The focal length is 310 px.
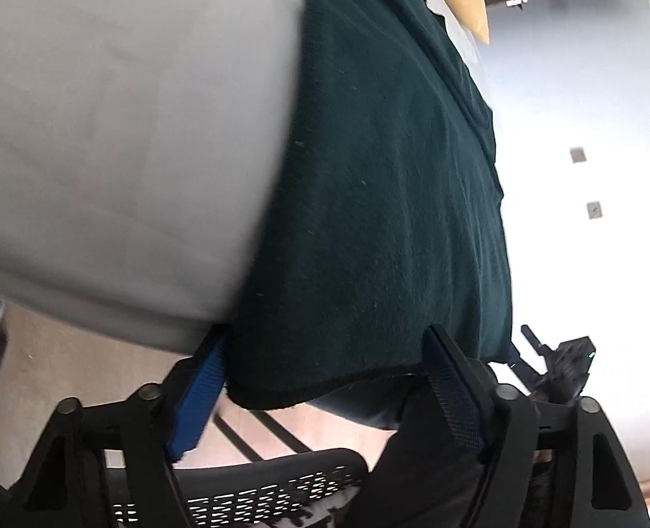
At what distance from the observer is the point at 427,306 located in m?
0.196

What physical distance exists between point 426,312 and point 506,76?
7.747ft

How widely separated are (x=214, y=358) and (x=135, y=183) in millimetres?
62

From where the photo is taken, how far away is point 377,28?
188 mm

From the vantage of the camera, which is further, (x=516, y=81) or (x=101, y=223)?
(x=516, y=81)

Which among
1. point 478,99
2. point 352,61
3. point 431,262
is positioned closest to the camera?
point 352,61

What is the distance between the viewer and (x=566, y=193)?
4.655 ft

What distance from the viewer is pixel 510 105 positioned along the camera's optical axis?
1643 millimetres

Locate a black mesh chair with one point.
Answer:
(257, 487)

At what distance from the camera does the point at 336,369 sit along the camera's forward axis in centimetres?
12.6

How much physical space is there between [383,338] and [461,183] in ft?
0.713

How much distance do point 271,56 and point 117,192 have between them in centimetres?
9.1

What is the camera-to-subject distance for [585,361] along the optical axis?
297 millimetres

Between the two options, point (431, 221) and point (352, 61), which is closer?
point (352, 61)

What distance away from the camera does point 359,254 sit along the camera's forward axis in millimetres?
142

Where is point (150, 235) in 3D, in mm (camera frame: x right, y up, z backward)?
(-51, 8, -81)

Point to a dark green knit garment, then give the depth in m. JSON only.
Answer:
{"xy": [378, 183], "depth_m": 0.160}

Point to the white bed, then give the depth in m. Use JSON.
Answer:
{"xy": [100, 133], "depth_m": 0.064}

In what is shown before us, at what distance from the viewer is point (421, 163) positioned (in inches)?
8.74

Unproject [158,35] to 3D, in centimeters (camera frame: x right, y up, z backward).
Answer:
(-5.7, 7.7, -7.3)
